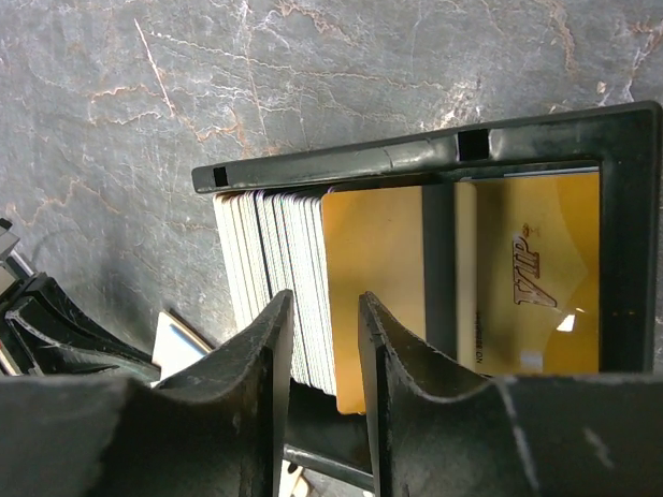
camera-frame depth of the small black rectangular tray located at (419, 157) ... 106 millimeters.
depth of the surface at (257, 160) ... 139 millimeters.
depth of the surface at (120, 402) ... 33 millimeters.
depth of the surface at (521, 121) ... 93 millimeters.
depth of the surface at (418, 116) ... 184 millimeters.
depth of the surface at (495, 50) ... 160 millimeters.
